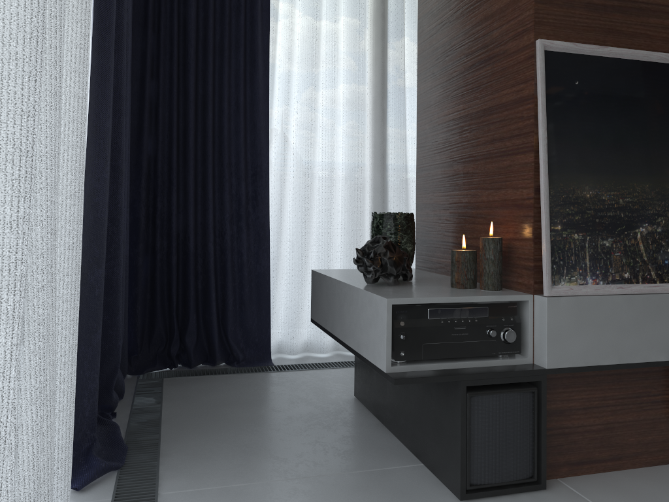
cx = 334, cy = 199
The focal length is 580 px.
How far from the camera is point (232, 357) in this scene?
2772 millimetres

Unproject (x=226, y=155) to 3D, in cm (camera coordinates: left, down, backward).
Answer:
(51, -21, -274)

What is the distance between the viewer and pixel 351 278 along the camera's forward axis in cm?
195

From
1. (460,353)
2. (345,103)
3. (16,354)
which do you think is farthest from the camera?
(345,103)

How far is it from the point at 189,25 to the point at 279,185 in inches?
34.2

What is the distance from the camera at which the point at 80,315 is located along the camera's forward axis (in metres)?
1.53

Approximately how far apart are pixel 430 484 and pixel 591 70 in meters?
1.23

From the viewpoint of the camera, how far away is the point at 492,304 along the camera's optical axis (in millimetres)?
1559

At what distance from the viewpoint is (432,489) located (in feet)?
4.96

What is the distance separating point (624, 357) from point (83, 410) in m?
1.49

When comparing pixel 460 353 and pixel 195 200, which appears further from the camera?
pixel 195 200

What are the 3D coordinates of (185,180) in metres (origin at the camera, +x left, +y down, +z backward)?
(0.70, -0.09, -2.72)

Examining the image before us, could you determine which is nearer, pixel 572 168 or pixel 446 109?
pixel 572 168

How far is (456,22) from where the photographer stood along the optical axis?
204cm

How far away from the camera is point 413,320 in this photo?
1.49 meters

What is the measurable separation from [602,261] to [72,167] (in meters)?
1.38

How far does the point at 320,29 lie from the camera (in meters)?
2.98

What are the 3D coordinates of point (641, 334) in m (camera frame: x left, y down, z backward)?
(-0.85, 0.38, -1.60)

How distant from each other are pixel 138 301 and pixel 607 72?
6.88 ft

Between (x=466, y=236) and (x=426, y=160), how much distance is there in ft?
2.05

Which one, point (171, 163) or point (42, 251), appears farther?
point (171, 163)

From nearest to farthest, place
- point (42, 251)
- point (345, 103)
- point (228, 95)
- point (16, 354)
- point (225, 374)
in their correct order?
point (16, 354) → point (42, 251) → point (225, 374) → point (228, 95) → point (345, 103)

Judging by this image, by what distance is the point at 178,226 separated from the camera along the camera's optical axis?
8.95 ft
